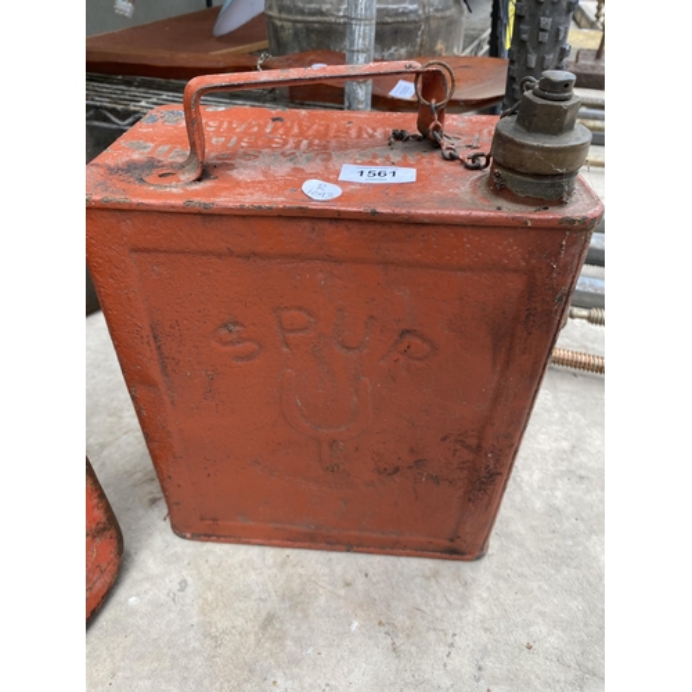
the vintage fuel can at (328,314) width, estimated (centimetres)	25.8
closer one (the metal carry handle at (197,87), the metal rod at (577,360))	metal carry handle
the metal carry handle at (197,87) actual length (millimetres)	153
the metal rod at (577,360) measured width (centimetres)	1.3
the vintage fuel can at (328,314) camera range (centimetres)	41.9
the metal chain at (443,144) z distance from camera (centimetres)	43.1
